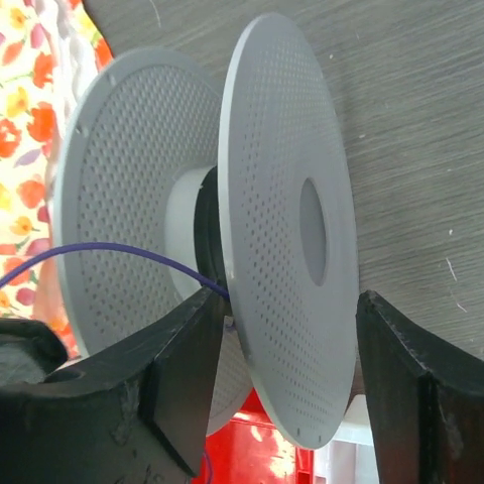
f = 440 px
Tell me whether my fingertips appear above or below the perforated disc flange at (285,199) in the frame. Below
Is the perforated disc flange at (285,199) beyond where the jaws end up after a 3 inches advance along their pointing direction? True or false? False
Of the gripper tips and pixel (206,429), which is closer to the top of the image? The gripper tips
